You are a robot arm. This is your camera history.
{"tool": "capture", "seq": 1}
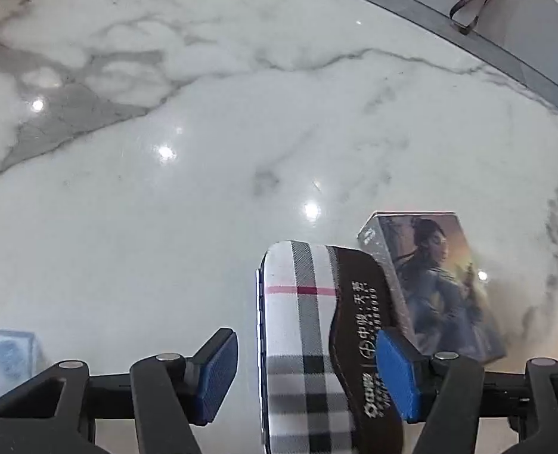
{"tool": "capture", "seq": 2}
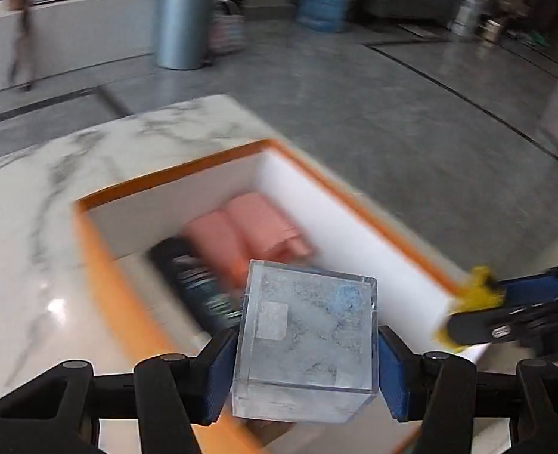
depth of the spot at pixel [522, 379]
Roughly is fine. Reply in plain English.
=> 8 centimeters or so.
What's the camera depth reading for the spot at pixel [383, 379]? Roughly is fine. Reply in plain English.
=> The spot at pixel [383, 379] sits about 13 centimeters away.
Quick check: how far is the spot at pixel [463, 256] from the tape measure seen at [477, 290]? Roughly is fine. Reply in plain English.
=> It's about 100 centimeters.
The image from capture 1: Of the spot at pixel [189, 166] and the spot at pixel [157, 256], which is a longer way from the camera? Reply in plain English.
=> The spot at pixel [189, 166] is the farther one.
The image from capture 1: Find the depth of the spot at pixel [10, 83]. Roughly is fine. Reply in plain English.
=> Its depth is about 23 centimeters.
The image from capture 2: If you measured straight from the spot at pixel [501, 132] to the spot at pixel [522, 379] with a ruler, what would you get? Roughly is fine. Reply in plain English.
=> Just about 202 centimeters.
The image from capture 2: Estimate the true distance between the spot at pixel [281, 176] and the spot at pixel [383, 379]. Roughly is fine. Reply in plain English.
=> Estimated: 32 centimeters.
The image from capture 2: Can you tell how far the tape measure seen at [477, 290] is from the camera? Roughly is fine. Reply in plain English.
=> I'd estimate 22 centimeters.
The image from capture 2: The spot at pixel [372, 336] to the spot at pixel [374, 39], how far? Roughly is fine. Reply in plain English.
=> Estimated: 255 centimeters.
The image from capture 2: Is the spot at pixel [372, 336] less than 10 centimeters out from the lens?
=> nope
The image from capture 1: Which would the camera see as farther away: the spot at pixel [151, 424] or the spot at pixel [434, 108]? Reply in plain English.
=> Looks like the spot at pixel [434, 108].
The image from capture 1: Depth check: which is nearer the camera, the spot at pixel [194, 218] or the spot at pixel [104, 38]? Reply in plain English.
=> The spot at pixel [194, 218] is nearer the lens.
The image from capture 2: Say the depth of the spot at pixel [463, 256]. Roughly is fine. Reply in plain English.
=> Close to 114 centimeters.
